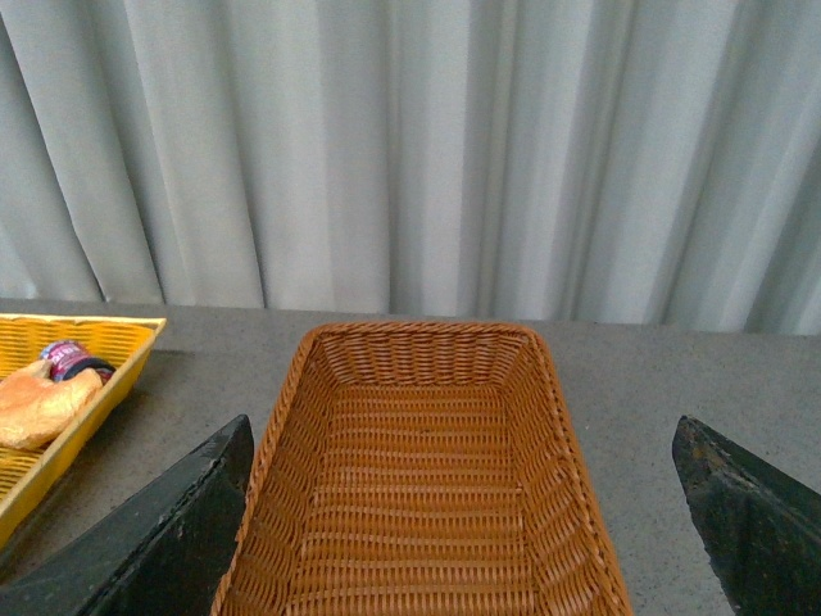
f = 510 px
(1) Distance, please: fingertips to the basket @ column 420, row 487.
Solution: 13.5 in
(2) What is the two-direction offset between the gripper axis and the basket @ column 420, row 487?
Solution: left 0.1 in / down 10.4 in
